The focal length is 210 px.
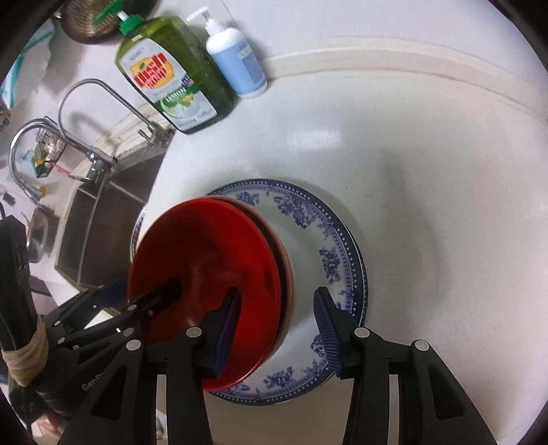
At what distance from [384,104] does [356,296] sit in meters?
0.240

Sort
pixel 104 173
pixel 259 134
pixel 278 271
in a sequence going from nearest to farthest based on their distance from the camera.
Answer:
pixel 278 271
pixel 259 134
pixel 104 173

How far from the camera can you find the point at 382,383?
0.046 metres

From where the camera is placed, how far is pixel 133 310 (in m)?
0.095

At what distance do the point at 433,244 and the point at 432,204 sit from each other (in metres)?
0.040

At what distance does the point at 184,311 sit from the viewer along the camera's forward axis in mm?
148

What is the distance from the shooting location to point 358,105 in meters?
0.220

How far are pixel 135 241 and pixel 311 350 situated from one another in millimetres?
551

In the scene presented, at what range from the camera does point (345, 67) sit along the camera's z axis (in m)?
0.246

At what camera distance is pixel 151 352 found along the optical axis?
6.2 centimetres

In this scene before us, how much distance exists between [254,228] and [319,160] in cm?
14.2

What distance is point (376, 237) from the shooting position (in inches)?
6.77

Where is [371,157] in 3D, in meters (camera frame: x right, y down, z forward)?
(0.099, -0.081, 0.195)

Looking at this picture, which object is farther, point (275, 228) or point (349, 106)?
point (349, 106)

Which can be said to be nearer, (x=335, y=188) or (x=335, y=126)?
(x=335, y=188)

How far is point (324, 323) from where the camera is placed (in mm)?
88

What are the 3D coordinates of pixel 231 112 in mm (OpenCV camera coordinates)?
(-73, -196, 291)
